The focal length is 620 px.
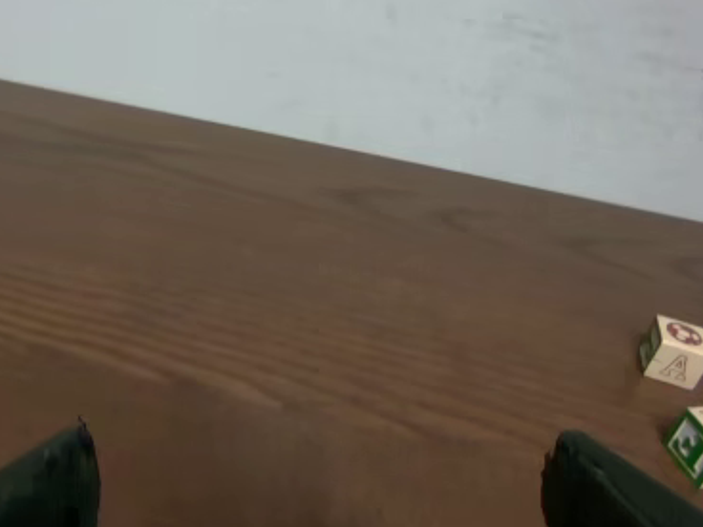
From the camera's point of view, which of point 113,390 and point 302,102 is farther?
point 302,102

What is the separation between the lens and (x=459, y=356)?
0.38 metres

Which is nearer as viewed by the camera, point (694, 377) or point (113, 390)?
point (113, 390)

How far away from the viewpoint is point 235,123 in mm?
609

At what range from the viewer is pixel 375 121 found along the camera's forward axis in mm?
591

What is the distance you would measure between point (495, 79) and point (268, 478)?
1.359 ft

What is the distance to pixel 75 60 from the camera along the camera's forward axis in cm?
59.6

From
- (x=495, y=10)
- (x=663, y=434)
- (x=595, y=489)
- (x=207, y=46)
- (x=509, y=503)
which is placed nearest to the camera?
(x=595, y=489)

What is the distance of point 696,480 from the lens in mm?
330

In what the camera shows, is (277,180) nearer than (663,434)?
No

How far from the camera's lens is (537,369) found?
15.21 inches

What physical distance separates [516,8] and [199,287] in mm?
357

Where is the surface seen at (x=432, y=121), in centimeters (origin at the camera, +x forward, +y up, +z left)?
(58.5, 13.4, -7.5)

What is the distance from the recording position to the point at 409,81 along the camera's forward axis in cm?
56.7

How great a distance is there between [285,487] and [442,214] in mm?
305

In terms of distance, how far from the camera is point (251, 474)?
11.28 inches

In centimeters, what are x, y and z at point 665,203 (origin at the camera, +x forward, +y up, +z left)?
(60.2, 5.8, -29.9)

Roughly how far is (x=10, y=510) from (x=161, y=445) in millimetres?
232

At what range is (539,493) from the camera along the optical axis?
0.31m

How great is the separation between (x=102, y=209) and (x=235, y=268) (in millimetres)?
118

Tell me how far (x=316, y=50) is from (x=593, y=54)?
0.24 m

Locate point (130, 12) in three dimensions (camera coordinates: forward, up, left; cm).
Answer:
(56.3, 23.6, 20.8)

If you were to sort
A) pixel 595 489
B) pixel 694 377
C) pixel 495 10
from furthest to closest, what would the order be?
pixel 495 10 > pixel 694 377 > pixel 595 489
